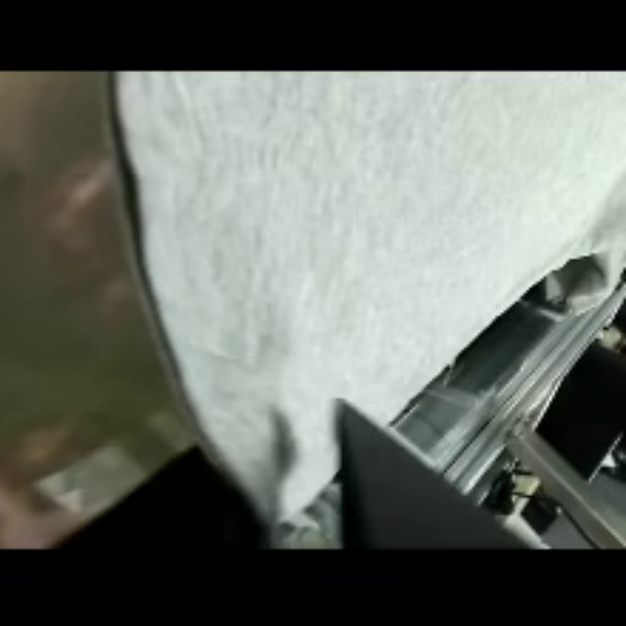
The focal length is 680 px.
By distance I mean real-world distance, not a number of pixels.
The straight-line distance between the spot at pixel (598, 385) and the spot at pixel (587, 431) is 51mm.
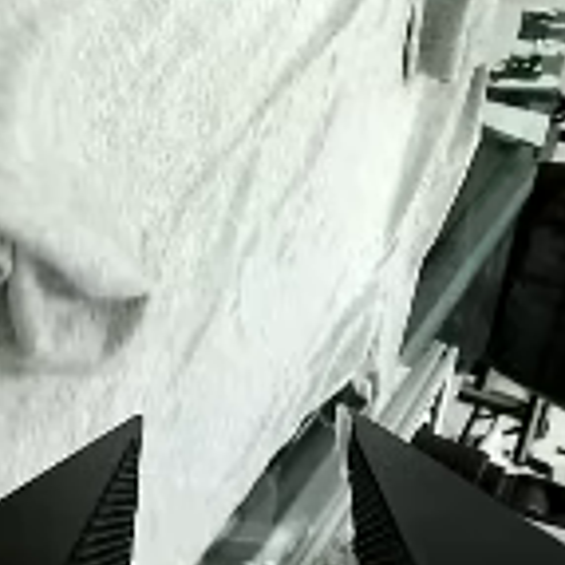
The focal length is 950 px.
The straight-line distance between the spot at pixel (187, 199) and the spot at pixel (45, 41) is 109mm.
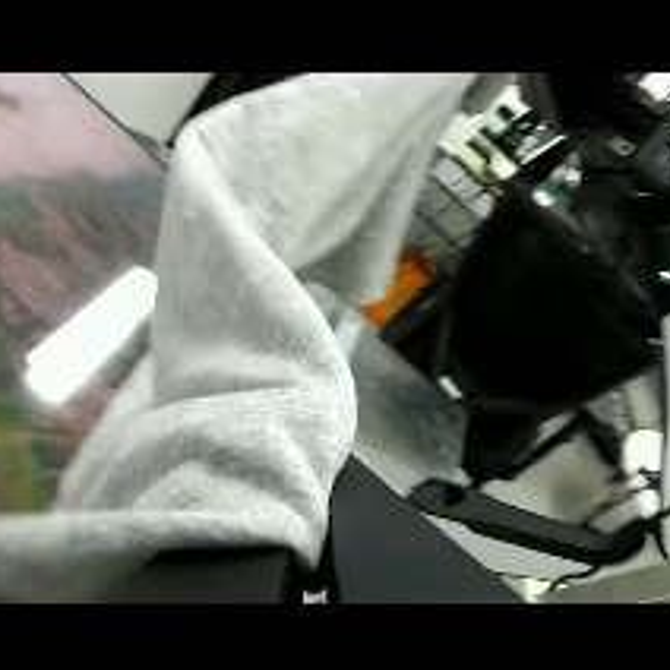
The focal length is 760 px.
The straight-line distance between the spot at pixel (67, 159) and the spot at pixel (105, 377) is 365mm.
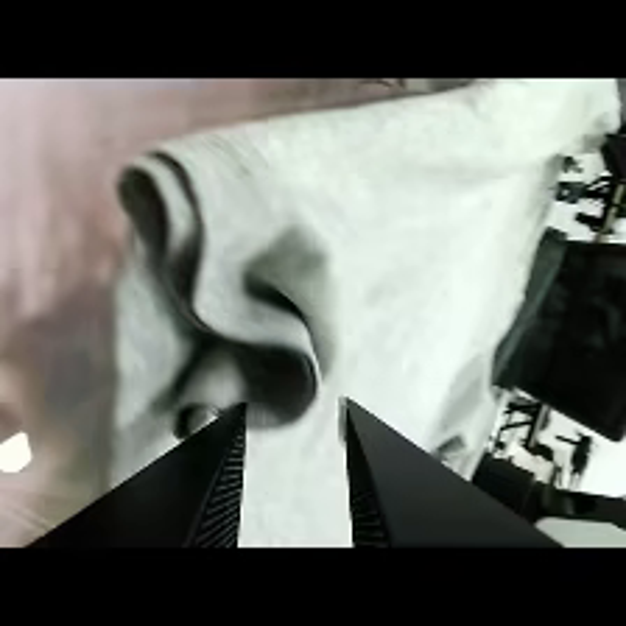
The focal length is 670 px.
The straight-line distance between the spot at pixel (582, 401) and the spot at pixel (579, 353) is 121mm.
